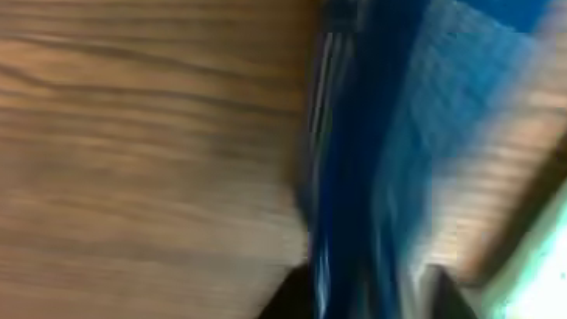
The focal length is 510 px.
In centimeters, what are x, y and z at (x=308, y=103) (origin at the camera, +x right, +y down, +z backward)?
(0.8, -1.7, -15.3)

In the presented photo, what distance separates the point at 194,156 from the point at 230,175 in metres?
0.013

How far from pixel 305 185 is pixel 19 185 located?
101mm

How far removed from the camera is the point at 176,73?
158 mm

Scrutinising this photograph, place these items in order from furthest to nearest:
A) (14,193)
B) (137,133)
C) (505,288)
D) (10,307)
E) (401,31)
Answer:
(10,307) > (14,193) > (137,133) > (505,288) > (401,31)

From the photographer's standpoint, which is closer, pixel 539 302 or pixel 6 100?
pixel 539 302

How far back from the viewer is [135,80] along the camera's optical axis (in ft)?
0.530

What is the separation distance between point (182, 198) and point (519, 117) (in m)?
0.113

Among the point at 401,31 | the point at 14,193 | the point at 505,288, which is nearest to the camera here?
the point at 401,31

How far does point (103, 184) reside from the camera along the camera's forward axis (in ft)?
0.602

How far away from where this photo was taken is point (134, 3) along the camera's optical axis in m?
0.150

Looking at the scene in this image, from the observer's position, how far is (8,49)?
0.166 metres

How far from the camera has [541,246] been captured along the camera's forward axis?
0.450 ft

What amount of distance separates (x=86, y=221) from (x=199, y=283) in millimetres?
46

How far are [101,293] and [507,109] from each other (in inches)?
6.45

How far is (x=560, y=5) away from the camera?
124mm

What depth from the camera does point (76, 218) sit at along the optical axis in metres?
0.193

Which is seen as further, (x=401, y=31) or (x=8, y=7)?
(x=8, y=7)

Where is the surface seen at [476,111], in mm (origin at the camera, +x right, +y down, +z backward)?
(57, -14, -142)

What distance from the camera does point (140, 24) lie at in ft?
0.500

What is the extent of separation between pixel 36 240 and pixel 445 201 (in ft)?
0.486

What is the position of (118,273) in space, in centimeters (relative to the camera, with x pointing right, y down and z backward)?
(-6.0, 4.2, -20.2)

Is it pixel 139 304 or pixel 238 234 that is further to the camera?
pixel 139 304
